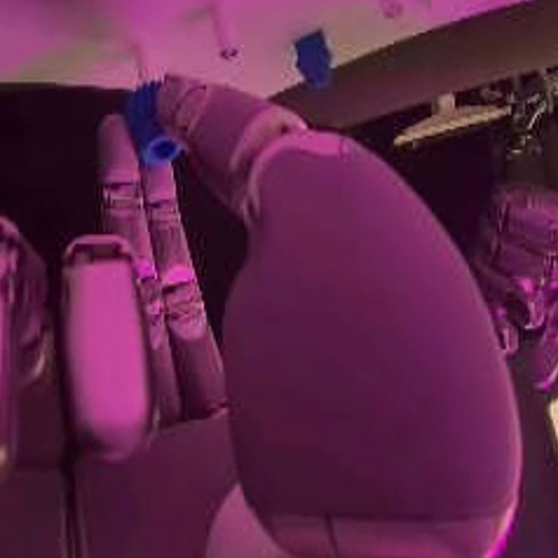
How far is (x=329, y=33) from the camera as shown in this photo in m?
0.163

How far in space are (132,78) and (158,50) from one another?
0.084ft

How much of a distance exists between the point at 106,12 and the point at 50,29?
2.2 centimetres

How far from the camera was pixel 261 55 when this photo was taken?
0.168 meters

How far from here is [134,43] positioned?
10.9cm

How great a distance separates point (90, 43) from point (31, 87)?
39mm

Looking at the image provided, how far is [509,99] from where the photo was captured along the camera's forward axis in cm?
109.8

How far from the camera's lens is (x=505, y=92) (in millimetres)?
1111

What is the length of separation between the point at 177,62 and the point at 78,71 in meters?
0.051

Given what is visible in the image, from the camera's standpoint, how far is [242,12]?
0.117 m

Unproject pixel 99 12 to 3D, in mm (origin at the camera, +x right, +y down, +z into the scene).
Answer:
(-61, -74, 82)

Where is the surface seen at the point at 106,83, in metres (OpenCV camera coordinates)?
(-0.086, -0.079, 0.131)

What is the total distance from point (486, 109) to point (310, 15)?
1440mm

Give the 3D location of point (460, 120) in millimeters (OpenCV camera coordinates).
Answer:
(814, -526, 1203)

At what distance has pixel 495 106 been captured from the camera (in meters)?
1.141

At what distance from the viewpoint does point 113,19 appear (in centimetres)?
8.9

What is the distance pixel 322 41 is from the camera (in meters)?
0.158
